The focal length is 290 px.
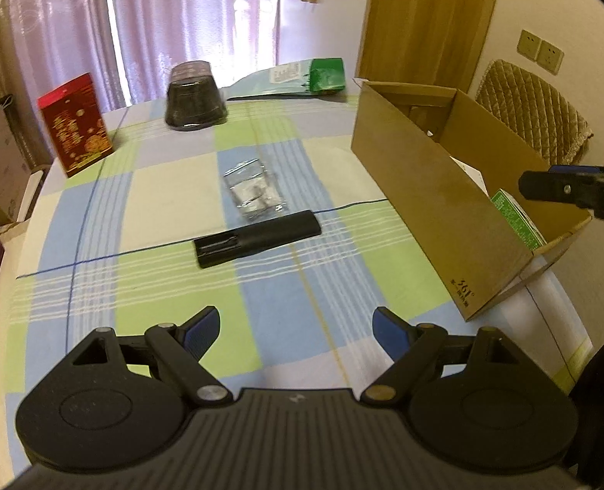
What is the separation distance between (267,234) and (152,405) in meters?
0.286

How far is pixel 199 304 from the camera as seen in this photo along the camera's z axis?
0.926 ft

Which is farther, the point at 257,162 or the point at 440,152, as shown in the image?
the point at 257,162

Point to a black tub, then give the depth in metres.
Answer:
(196,97), 0.449 metres

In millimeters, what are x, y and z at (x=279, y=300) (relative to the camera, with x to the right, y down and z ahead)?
(-24, 58, 294)

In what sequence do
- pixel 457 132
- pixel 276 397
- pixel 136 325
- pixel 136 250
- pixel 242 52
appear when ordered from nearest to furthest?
pixel 276 397, pixel 136 325, pixel 136 250, pixel 457 132, pixel 242 52

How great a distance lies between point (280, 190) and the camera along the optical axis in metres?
0.395

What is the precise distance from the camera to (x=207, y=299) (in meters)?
0.287

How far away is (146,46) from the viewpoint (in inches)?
39.15

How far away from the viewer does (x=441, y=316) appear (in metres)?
0.291

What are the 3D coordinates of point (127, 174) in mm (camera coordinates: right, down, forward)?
(-284, -114, 397)

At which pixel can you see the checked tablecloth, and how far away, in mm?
[149,211], 354 mm

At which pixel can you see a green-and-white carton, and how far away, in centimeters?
[516,217], 29.6 centimeters

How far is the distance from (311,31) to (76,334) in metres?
1.156

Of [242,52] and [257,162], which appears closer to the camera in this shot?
[257,162]

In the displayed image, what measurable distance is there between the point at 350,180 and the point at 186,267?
0.860ft

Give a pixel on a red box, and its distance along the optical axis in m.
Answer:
[75, 123], 0.332 m

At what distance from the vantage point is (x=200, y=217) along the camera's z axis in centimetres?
35.4

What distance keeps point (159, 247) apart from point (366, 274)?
250 millimetres

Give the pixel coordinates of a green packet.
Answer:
(300,78)

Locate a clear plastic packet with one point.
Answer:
(254,192)

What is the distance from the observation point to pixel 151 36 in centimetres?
96.5

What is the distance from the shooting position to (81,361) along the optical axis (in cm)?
6.3
